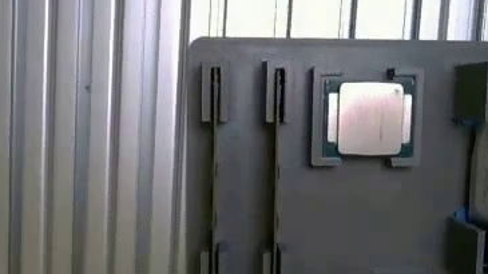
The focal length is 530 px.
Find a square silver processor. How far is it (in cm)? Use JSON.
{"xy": [372, 127], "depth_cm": 30.5}
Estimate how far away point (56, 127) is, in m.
0.323
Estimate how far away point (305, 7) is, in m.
0.319
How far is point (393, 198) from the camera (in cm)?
32.2
